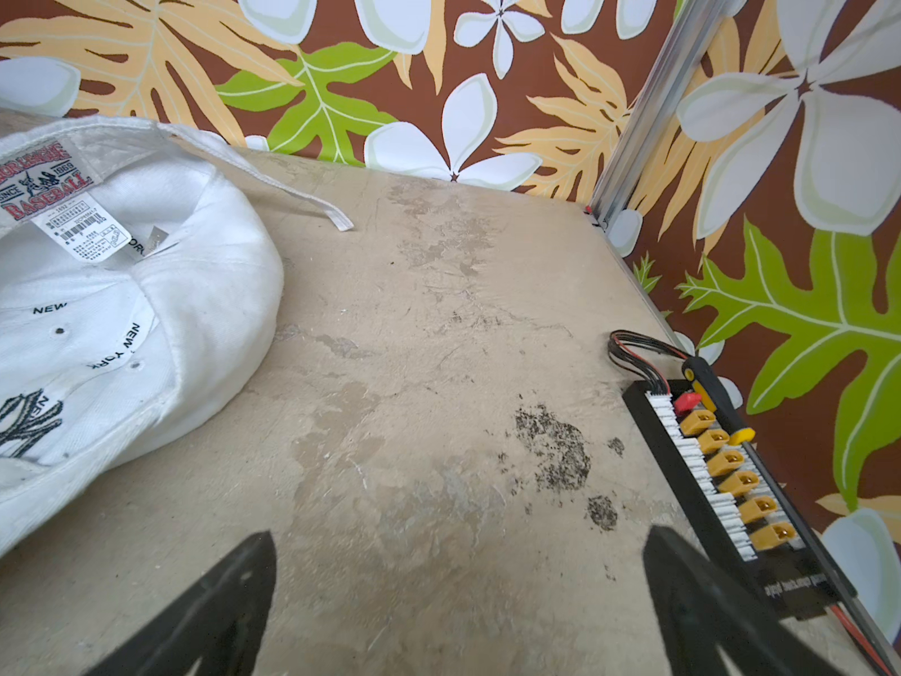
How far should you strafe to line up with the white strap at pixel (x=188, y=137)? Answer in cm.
Left 17.0 centimeters.

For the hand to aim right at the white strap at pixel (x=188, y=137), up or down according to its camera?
Up.

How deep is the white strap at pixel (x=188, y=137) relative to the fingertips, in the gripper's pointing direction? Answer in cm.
~19.7 centimeters.

